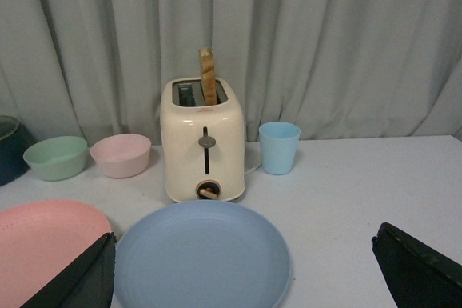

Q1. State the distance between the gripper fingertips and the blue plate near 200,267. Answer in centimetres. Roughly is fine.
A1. Approx. 34cm

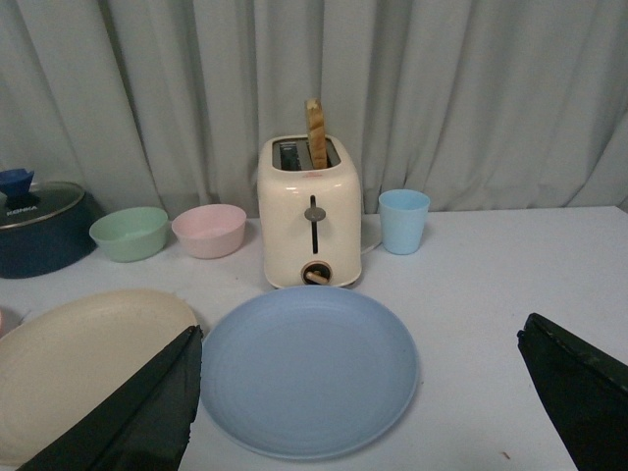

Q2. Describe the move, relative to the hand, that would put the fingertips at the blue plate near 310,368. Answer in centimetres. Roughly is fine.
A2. Left by 1cm, down by 26cm and forward by 22cm

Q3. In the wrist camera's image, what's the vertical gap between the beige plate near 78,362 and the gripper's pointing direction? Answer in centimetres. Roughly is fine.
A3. Down by 27cm

